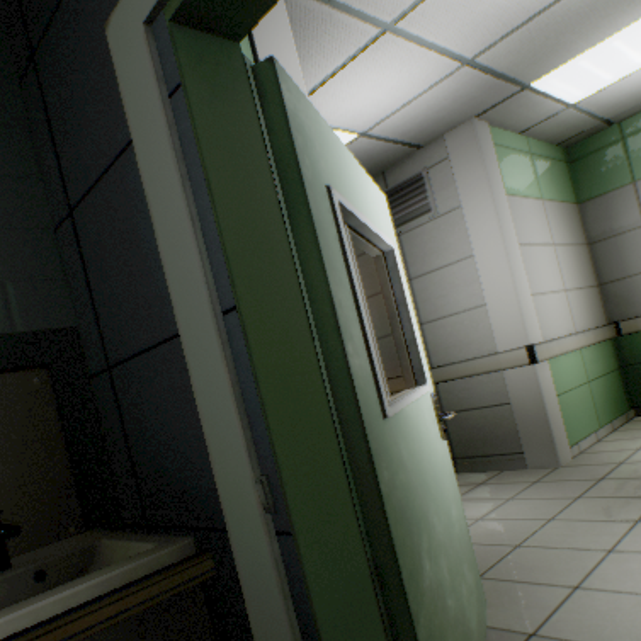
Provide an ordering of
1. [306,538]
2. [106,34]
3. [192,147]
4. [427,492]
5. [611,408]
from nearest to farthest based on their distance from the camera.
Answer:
[306,538]
[192,147]
[106,34]
[427,492]
[611,408]

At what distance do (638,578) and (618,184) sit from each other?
17.7 feet

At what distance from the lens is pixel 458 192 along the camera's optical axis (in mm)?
5660

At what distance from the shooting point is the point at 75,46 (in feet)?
4.91

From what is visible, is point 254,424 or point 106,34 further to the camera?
point 106,34

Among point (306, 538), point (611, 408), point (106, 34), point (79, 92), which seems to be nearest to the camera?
point (306, 538)

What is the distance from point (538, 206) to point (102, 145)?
561 cm

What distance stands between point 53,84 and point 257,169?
78cm

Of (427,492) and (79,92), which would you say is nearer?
(79,92)

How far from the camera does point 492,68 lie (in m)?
4.73

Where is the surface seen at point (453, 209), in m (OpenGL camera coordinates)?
(1.23, 1.02, -5.73)

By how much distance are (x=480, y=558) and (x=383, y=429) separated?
2.24m

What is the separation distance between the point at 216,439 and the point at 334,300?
0.45 metres

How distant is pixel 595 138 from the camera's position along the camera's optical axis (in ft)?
23.3

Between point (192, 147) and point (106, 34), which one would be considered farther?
point (106, 34)

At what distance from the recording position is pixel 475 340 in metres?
5.64

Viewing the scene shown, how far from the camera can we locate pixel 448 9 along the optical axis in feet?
12.4

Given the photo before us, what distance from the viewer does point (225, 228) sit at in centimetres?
118

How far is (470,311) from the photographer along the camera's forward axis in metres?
5.66

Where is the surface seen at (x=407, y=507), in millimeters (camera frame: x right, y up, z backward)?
(239, -536, -1526)

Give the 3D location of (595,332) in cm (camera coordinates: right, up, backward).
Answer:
(297, -20, -651)

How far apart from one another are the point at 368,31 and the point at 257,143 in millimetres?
2773

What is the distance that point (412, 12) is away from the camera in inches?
145
